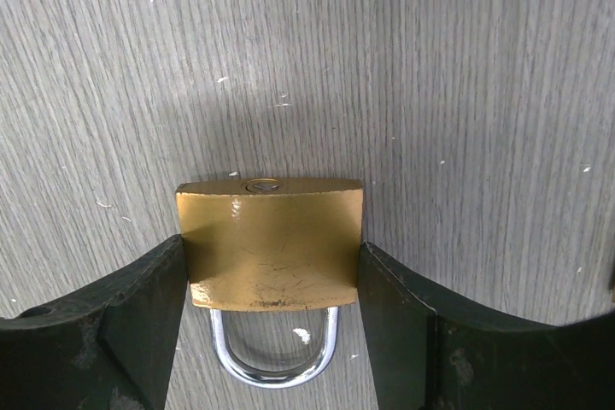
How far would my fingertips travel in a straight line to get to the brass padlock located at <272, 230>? 2.5 cm.
